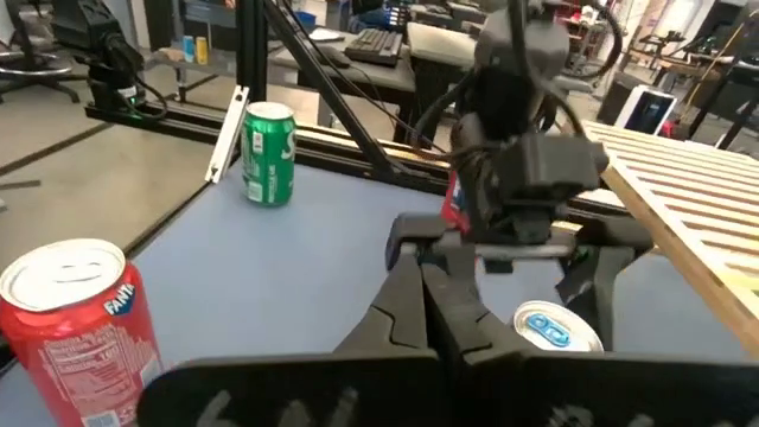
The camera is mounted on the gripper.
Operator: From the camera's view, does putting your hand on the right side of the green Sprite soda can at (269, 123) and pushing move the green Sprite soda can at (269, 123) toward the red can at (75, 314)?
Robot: yes
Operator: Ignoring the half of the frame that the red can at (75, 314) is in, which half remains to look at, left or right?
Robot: right
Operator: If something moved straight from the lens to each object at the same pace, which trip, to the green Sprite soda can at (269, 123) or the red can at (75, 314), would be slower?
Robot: the green Sprite soda can
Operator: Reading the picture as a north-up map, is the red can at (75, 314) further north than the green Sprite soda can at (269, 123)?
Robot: no
